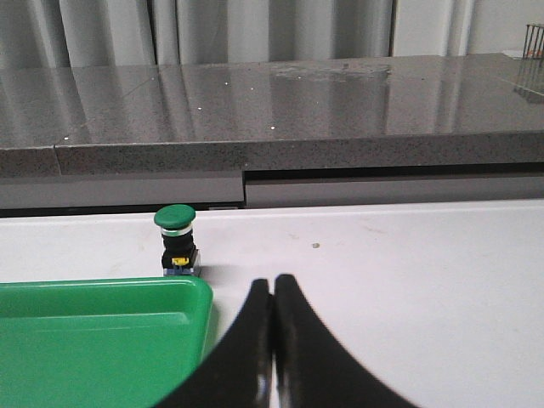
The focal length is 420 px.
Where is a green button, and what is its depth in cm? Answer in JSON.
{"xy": [172, 217], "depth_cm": 39.2}
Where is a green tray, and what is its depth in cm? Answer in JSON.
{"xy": [116, 343], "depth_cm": 35.6}
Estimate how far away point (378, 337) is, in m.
0.35
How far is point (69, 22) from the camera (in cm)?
102.8
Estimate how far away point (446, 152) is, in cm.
51.4
